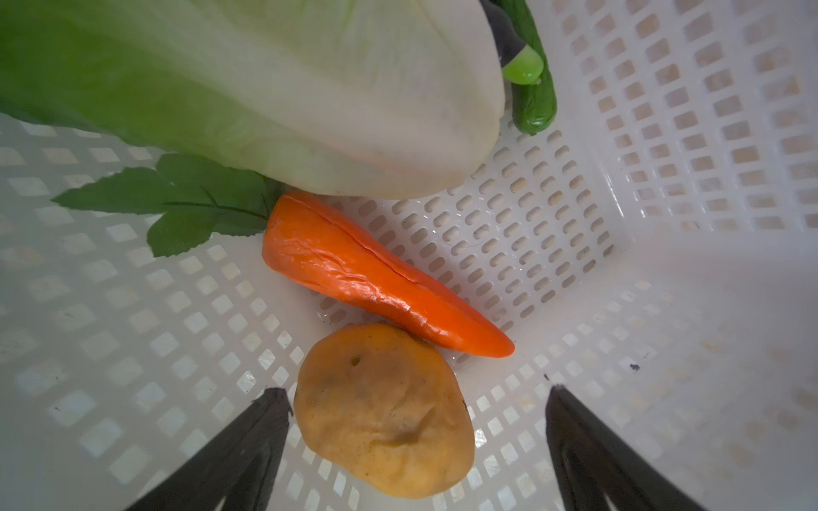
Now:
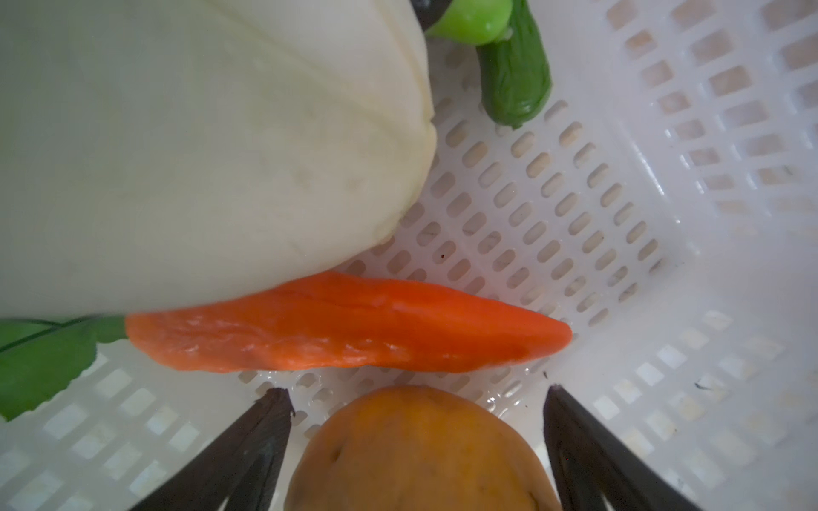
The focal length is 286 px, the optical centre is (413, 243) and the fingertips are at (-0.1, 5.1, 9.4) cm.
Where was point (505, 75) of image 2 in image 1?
[531, 101]
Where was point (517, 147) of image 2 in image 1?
[528, 155]
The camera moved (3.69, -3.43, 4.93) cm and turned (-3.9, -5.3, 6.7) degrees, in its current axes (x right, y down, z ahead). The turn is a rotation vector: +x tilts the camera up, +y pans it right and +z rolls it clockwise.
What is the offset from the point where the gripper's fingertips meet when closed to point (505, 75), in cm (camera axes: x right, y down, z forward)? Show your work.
Same point in image 1: (531, 101)
Lens distortion: small
Corrected for the turn = (531, 101) rotated by (3.9, 5.3, -6.7) degrees = (548, 53)
Shift in x = 548 - 505 = 43 px
Pixels from centre = 548 - 413 = 135 px
Depth = (focal length * move right - pixels from centre * move ahead) / shift = (286 * 3.69 - 135 * 4.93) / 43 = (1055.34 - 665.55) / 43 = 389.79 / 43 = 9.1 cm
Right of the camera ≈ 2.9 cm
Down from the camera ≈ -5.0 cm
From the fingertips = (right, down, depth) - fingertips = (2.9, -5.0, 9.1) - (-0.1, 5.1, 9.4) = (3.0, -10.1, -0.3) cm
Would closing now pinch that exact spot? no
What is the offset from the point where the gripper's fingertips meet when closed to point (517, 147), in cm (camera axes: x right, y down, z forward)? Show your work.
Same point in image 1: (528, 155)
Lens distortion: small
Corrected for the turn = (528, 155) rotated by (3.9, 5.3, -6.7) degrees = (550, 114)
Shift in x = 550 - 517 = 33 px
Pixels from centre = 550 - 413 = 137 px
Depth = (focal length * move right - pixels from centre * move ahead) / shift = (286 * 3.69 - 137 * 4.93) / 33 = (1055.34 - 675.41) / 33 = 379.93 / 33 = 11.5 cm
Right of the camera ≈ 4.2 cm
Down from the camera ≈ -3.5 cm
From the fingertips = (right, down, depth) - fingertips = (4.2, -3.5, 11.5) - (-0.1, 5.1, 9.4) = (4.3, -8.6, 2.1) cm
Would closing now pinch that exact spot? no
